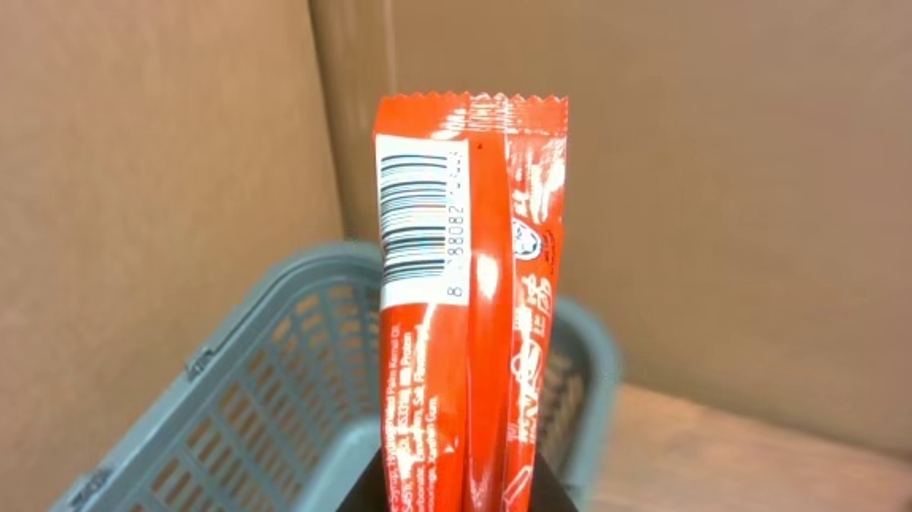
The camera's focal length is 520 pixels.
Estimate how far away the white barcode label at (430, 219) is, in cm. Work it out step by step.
Real size ≈ 1.2 cm
Endpoints: (380, 221), (468, 219)
Size in the image = √((468 - 380)² + (221 - 219)²) = 88 px
Distance = focal length · real size / size in the image = 520 · 1.2 / 88 = 7.1 cm
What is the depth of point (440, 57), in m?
0.511
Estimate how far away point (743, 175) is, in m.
0.467
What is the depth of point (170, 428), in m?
0.363
